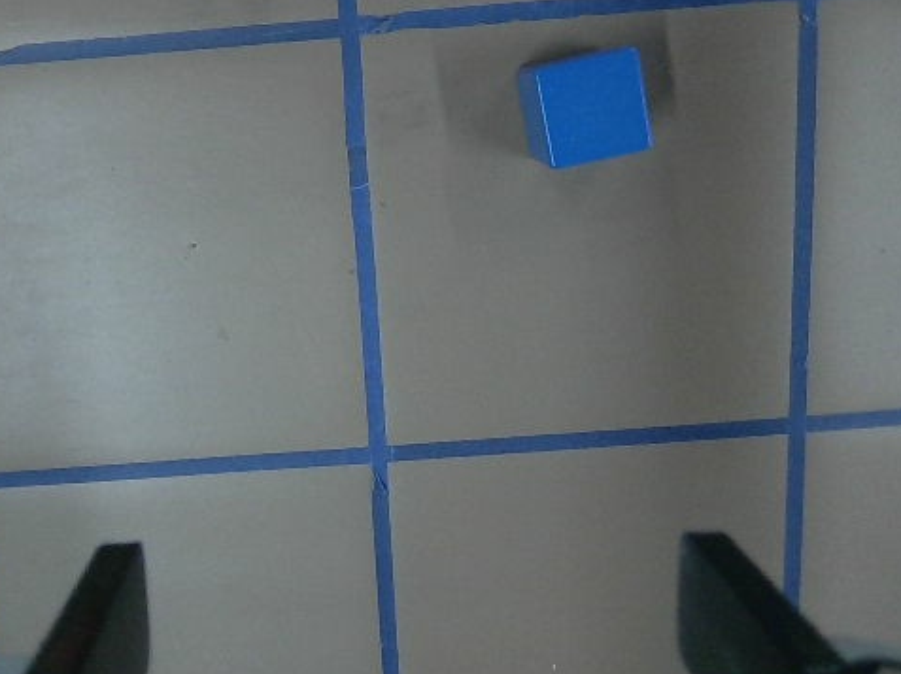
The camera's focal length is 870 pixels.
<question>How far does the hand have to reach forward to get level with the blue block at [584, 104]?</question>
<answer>The blue block at [584, 104]: 10.5 inches.</answer>
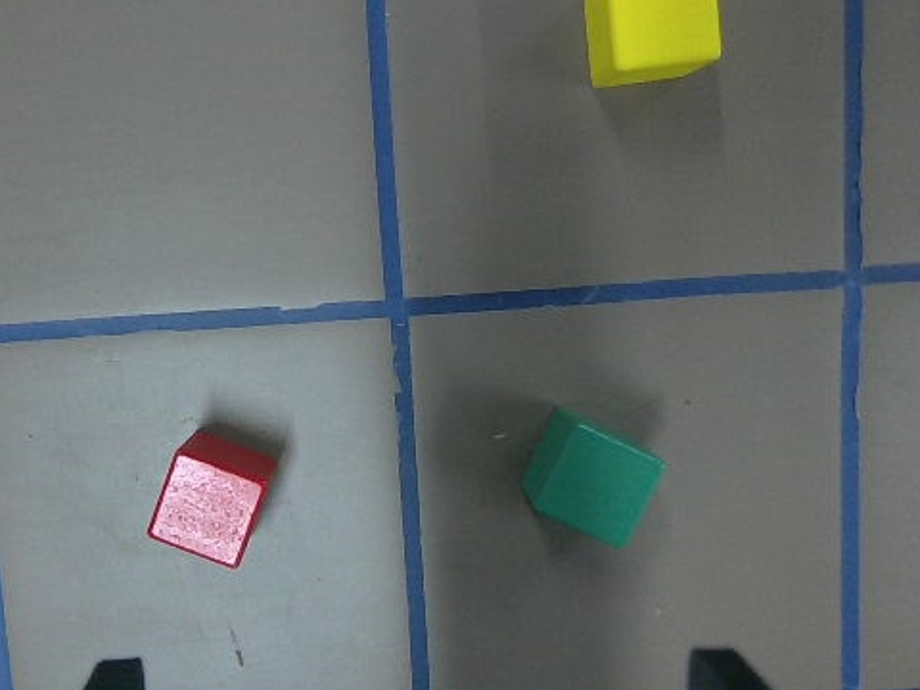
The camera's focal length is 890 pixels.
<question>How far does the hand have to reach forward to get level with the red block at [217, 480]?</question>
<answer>The red block at [217, 480]: 11.4 inches.</answer>
